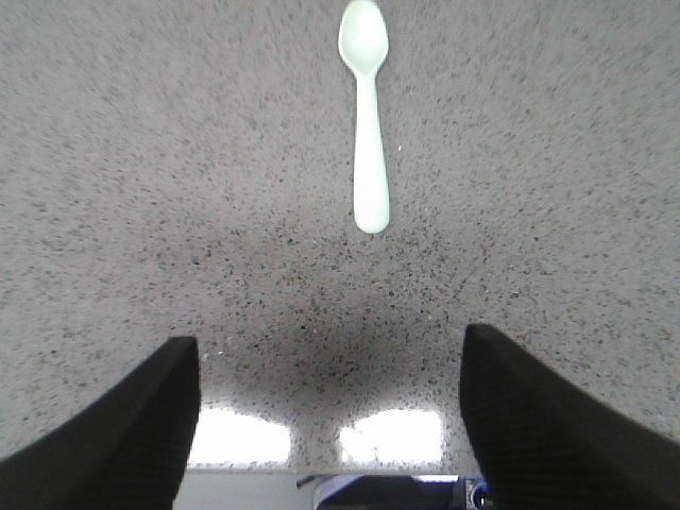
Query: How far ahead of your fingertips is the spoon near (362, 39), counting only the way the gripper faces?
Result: 10.2 in
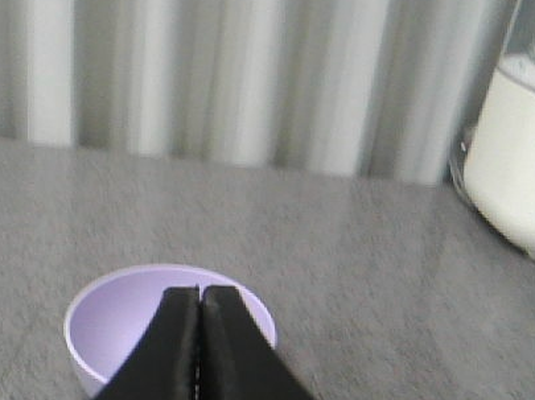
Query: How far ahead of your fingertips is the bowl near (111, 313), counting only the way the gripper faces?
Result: 11.3 in
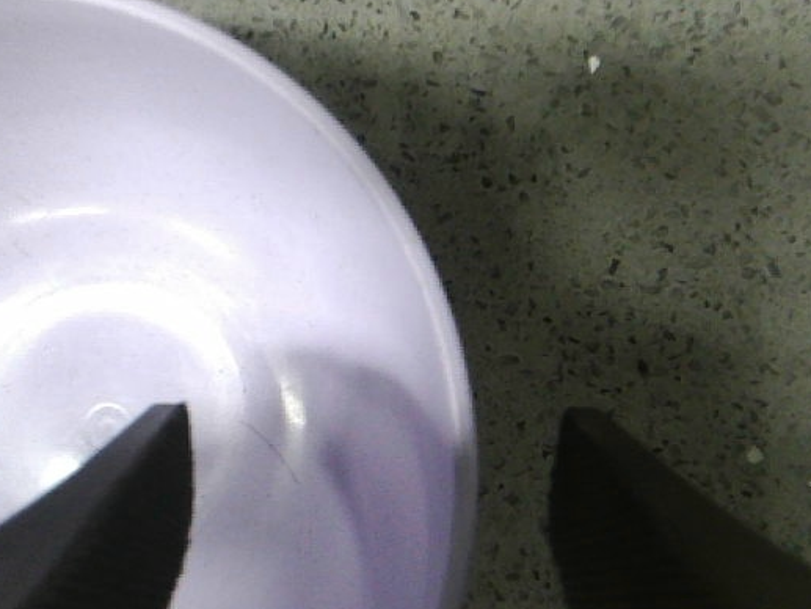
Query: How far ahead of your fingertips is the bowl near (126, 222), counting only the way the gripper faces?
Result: 1.5 in
